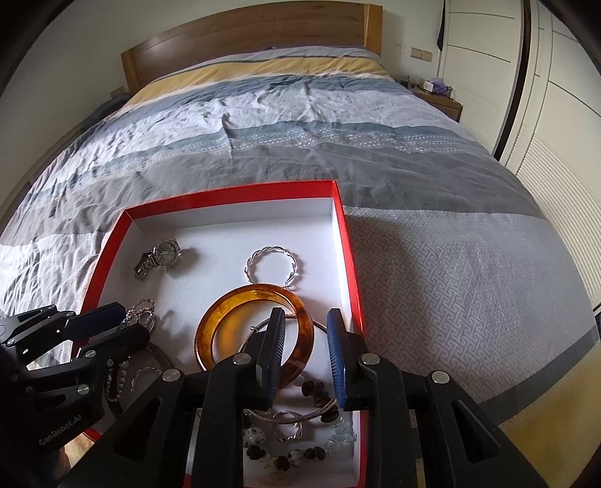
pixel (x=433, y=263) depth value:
16.7 cm
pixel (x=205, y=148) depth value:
32.2 cm
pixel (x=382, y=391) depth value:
5.8 cm
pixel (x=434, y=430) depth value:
4.1 cm
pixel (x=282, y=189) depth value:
17.5 cm
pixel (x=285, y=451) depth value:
9.8 cm
